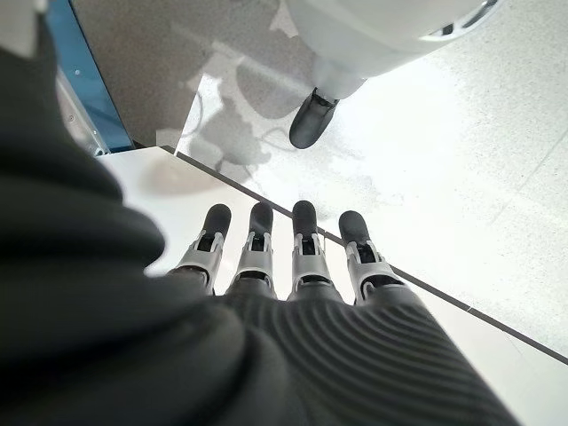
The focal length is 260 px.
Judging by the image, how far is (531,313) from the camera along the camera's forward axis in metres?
0.590

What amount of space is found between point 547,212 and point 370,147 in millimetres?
373

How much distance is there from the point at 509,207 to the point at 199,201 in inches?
24.37

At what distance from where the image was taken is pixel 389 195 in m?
0.586

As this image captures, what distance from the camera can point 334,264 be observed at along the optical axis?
476 mm

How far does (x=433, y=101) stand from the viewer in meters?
0.503

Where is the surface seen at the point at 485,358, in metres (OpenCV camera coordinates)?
(0.346, 0.223, 0.400)

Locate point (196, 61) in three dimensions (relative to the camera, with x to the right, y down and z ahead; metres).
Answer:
(-0.140, -0.335, 0.580)

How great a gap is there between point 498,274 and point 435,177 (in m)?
0.270

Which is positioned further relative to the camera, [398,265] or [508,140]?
[398,265]

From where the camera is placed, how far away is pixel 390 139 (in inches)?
21.44

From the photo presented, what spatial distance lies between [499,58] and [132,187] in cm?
66.1

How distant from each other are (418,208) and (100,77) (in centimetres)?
62.7

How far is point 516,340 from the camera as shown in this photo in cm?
50.6

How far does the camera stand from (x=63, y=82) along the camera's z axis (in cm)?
31.9

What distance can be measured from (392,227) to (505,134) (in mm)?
267

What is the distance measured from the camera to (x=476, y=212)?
55.1 cm

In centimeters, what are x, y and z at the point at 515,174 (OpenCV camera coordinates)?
(49.9, -7.8, 51.0)

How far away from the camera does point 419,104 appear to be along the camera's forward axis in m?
0.510
